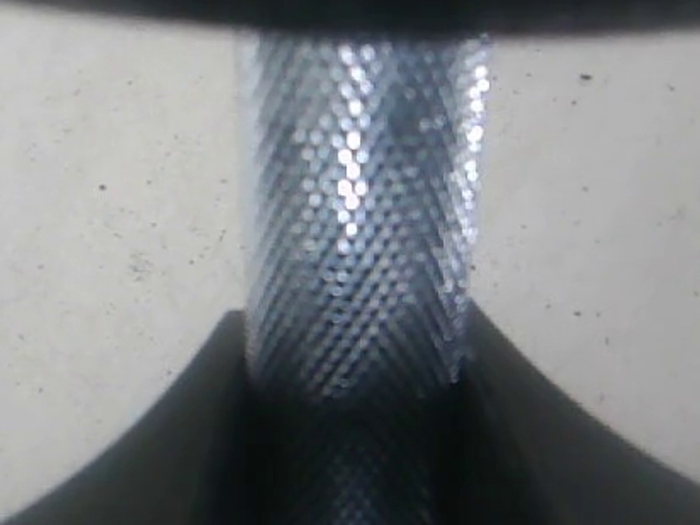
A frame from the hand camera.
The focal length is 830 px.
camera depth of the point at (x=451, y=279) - 9.5 cm.
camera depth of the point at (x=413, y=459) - 9.8 cm.
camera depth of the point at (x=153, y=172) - 23.3 cm.
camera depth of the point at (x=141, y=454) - 8.2 cm.
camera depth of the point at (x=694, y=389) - 17.6 cm.
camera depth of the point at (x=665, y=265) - 17.8 cm.
